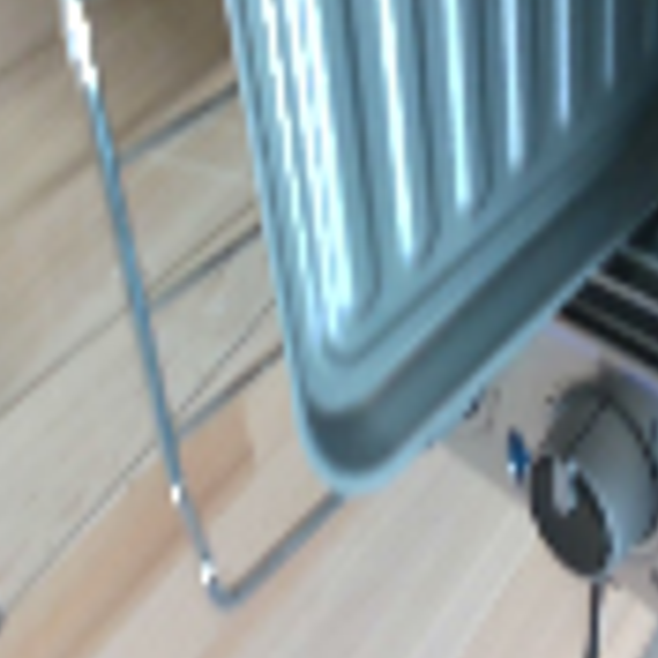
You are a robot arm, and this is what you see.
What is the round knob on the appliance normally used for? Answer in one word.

Adjusting

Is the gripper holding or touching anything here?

No gripper can be seen in the photo, so I can't tell whether it is holding or touching anything.

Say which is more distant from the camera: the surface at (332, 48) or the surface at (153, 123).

surface at (153, 123)

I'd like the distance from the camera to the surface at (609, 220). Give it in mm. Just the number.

261

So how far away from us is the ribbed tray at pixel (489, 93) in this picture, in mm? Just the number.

239

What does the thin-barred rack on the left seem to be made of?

It seems to be made of shiny metal wire.

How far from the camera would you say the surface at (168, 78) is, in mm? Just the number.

282

